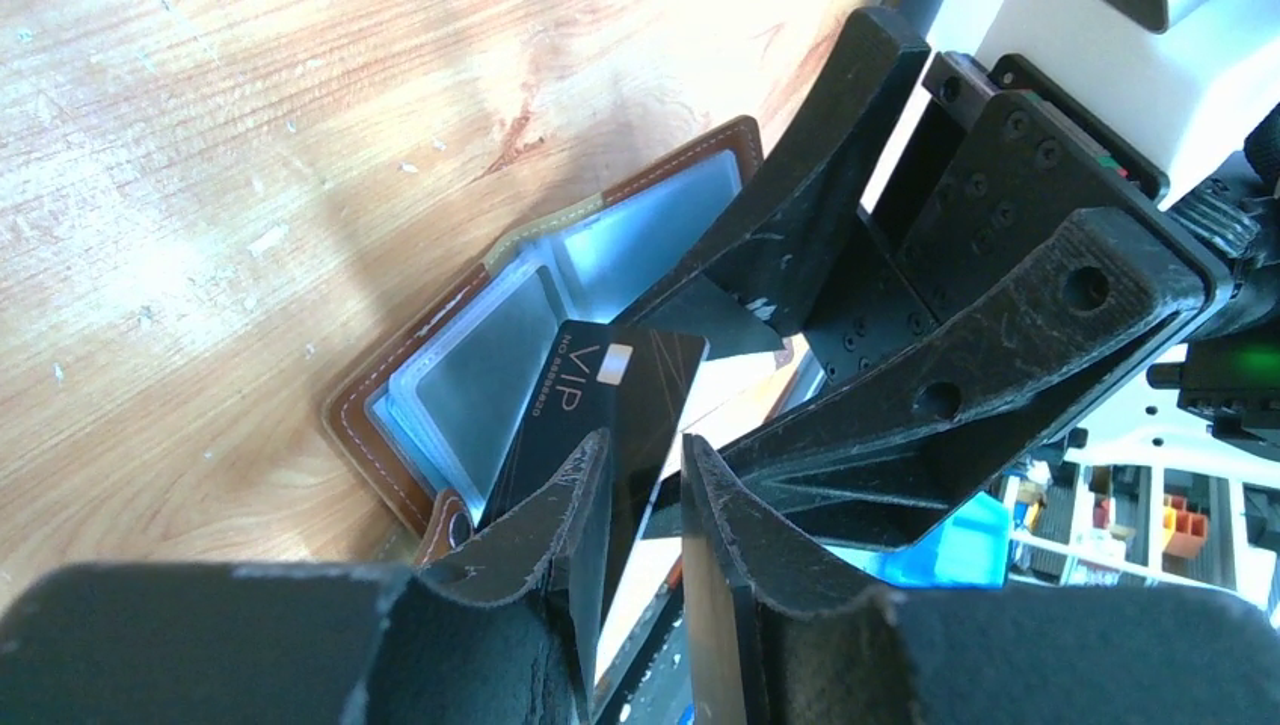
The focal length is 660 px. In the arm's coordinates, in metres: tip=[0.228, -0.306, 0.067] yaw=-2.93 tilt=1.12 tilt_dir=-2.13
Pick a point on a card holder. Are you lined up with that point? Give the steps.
Card holder: at (424, 408)
Spot straight below the gripper: (645, 445)
Gap right in the image ≈ -0.022 m
Gap up in the image ≈ 0.005 m
Image right, in the arm's axes = (cos(yaw), sin(yaw)) = (cos(-2.93), sin(-2.93)) = (-0.978, -0.210)
Image up, in the arm's axes = (-sin(yaw), cos(yaw)) = (0.210, -0.978)
Move = gap right × image right + gap up × image up = -0.022 × (-0.978, -0.210) + 0.005 × (0.210, -0.978) = (0.023, 0.000) m
Target = tip + move = (0.228, -0.306) + (0.023, 0.000) = (0.251, -0.306) m
Distance to move = √(0.023² + 0.000²) = 0.023 m
Lined up (within 0.02 m)? 0.023 ≥ 0.02, so no
